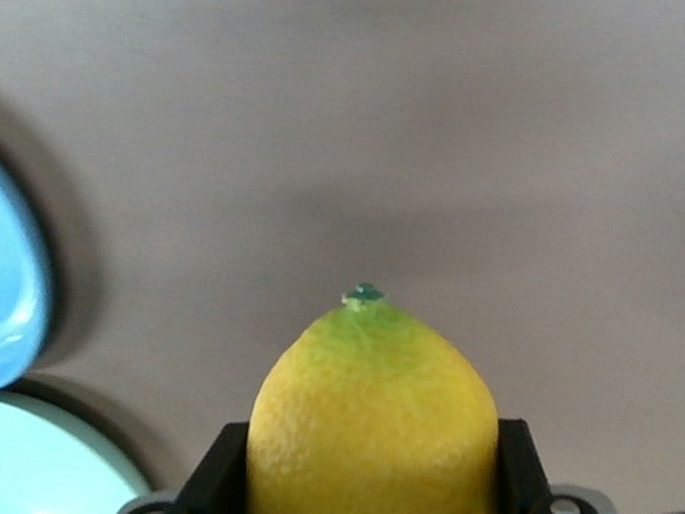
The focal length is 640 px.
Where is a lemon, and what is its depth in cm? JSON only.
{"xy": [372, 447], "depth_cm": 12.4}
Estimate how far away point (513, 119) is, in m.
0.268
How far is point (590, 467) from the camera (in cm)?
33.5
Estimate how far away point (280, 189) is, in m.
0.308
